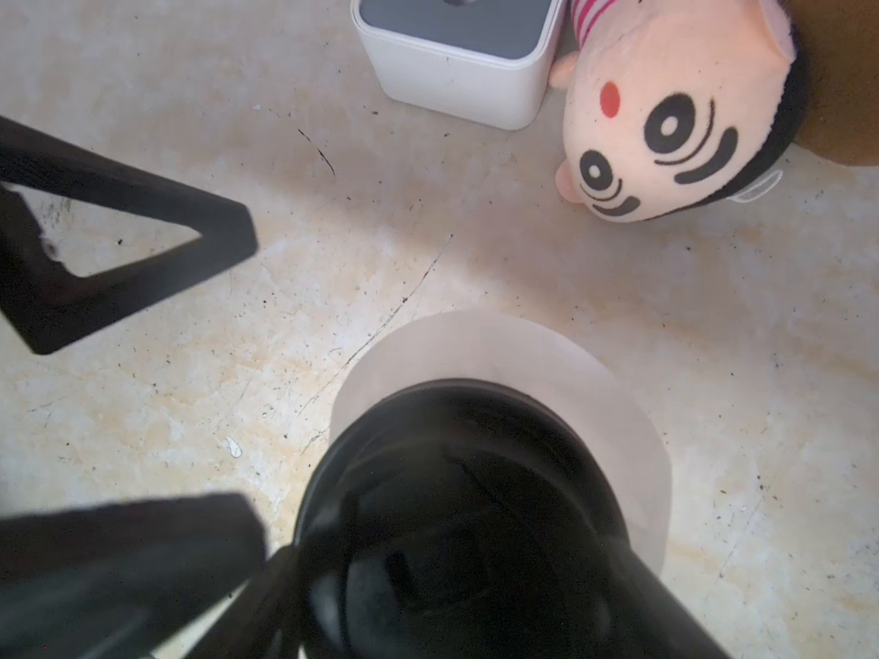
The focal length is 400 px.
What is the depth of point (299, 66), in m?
0.315
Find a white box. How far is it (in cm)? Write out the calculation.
Pixel: (484, 85)
Endpoints: (371, 64), (550, 64)
Span in the image = 550 - 371 = 179 px
True span ~ 11.6 cm
Depth = focal length * true span / span in the image = 400 * 11.6 / 179 = 25.9 cm
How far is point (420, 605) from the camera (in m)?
0.085
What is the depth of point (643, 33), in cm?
18.1
